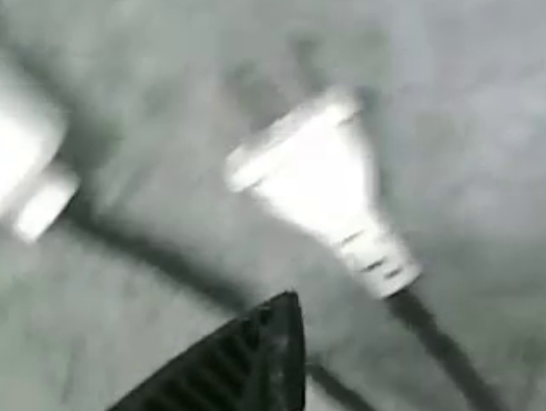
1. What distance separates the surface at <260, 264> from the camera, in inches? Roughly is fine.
Somewhere near 6 in.
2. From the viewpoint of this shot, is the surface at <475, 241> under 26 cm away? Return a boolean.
True
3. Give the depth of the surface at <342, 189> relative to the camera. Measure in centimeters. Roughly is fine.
About 15 cm from the camera.
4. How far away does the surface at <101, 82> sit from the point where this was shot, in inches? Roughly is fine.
It's 6 in away.
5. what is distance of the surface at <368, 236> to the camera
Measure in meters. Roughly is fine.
It's roughly 0.16 m from the lens.
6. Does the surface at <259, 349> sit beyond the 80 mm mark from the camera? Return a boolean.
True
